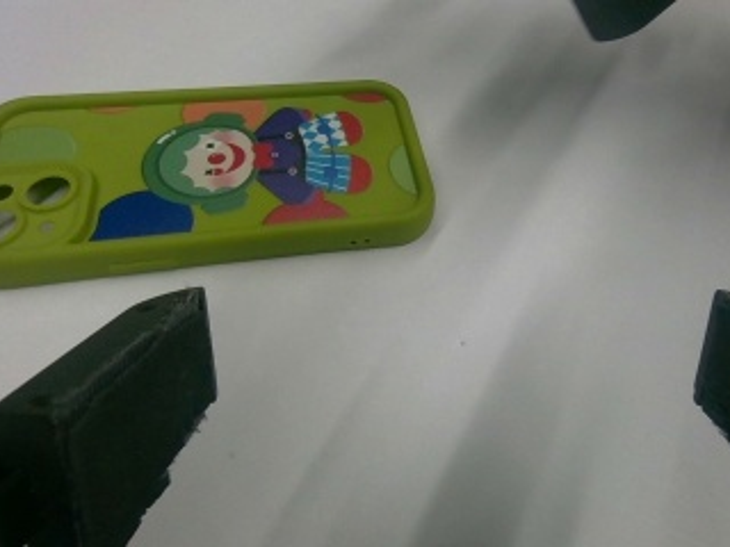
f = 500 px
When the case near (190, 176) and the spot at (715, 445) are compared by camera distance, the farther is the case near (190, 176).
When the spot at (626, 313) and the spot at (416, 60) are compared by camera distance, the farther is the spot at (416, 60).
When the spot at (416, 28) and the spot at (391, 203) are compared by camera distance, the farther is the spot at (416, 28).
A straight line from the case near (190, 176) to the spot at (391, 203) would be three inches long.
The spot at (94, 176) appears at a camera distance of seven inches.
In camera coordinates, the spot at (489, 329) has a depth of six inches.
